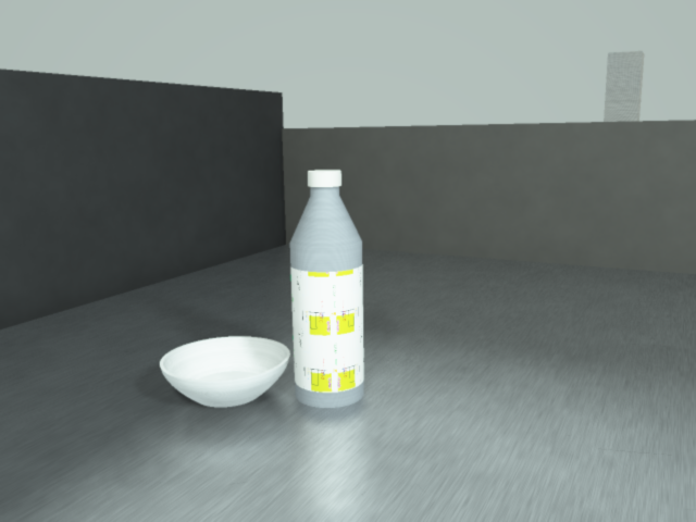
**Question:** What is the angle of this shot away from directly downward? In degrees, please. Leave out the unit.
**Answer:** 78

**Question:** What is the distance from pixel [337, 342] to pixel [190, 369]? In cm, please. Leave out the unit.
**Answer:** 17

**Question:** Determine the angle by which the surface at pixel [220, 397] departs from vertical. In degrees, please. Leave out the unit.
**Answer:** 41

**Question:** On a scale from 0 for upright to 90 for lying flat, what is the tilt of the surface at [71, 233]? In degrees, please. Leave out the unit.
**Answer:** 0

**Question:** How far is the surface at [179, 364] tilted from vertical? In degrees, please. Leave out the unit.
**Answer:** 34

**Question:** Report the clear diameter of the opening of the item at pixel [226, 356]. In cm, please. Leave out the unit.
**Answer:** 12

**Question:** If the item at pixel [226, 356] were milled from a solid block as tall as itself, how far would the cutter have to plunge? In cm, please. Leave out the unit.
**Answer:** 3

